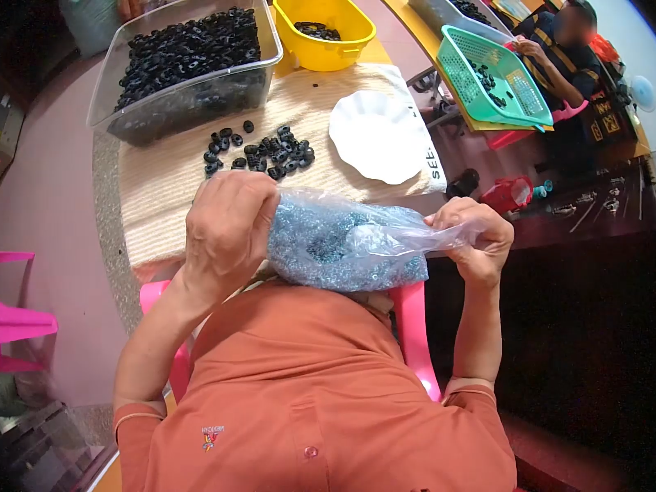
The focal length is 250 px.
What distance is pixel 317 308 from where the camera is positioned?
0.308 metres

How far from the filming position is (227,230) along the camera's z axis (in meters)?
0.191

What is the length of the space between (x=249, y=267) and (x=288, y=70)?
400mm

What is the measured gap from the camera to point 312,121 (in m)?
0.408

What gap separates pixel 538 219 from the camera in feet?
3.307

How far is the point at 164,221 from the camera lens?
0.347 metres

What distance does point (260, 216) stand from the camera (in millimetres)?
224

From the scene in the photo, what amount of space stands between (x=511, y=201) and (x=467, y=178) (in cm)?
24.1

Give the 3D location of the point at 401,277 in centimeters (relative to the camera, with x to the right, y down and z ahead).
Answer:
(11.0, 4.7, 36.5)

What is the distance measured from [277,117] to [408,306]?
15.91 inches

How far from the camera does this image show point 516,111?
54.9 cm

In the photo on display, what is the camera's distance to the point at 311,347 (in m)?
0.256

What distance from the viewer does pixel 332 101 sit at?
1.383ft

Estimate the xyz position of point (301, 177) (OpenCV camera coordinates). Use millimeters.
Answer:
(-43, -110, 392)

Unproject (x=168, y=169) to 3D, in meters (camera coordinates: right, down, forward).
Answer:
(-0.268, -0.130, 0.348)
